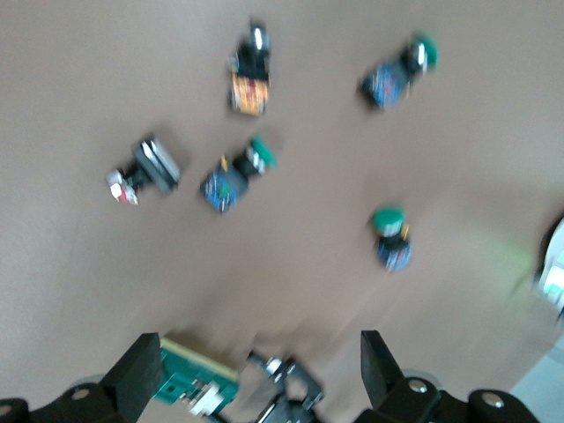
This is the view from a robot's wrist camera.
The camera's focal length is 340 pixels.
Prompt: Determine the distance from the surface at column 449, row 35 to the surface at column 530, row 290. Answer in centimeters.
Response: Approx. 45.1cm.

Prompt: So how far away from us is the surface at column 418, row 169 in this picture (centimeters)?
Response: Approx. 42.7cm.

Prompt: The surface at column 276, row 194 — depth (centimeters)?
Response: Approx. 38.5cm.

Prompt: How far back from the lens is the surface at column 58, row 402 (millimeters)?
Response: Approx. 100mm.

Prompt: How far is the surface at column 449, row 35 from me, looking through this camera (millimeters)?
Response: Approx. 376mm.

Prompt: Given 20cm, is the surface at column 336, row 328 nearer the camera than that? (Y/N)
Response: N.

